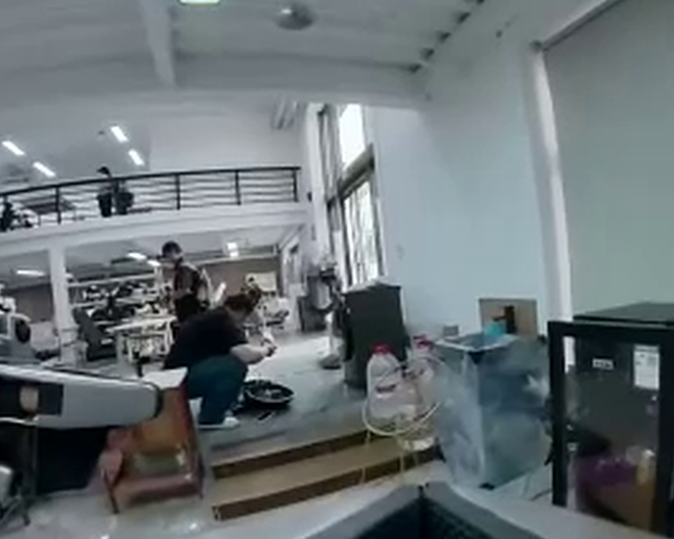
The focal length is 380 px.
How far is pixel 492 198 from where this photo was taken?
2394 millimetres

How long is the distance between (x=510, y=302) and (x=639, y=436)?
5.234 feet

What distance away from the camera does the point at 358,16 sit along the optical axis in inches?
91.78

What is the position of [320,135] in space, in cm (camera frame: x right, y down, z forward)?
(-30.8, -219.7, 622.2)

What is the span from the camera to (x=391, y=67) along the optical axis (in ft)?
9.83

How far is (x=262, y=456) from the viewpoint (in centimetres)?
234.6

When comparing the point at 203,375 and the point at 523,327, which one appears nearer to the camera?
the point at 523,327

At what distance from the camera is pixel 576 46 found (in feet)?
5.80

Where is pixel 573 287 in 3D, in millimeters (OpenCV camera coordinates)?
(1378, 88, 1958)

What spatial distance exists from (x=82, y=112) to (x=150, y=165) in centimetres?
432.0

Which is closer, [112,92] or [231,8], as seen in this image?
[231,8]

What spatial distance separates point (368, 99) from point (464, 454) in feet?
8.90

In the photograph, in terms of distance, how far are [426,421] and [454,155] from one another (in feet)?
6.41

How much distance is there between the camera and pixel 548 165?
202.3 centimetres

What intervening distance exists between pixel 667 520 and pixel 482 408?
1.21 metres

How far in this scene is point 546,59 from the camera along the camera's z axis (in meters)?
2.01

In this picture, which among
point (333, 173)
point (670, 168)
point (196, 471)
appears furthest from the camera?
point (333, 173)

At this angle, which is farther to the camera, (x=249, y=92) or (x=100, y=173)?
(x=100, y=173)

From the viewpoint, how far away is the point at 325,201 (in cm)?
613.4

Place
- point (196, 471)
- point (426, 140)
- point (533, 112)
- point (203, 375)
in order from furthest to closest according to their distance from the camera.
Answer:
point (426, 140) → point (203, 375) → point (196, 471) → point (533, 112)

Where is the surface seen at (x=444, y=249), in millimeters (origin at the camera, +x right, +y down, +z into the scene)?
(872, -174, 3040)

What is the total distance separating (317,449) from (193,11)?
113.87 inches

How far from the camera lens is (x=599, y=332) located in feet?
2.67
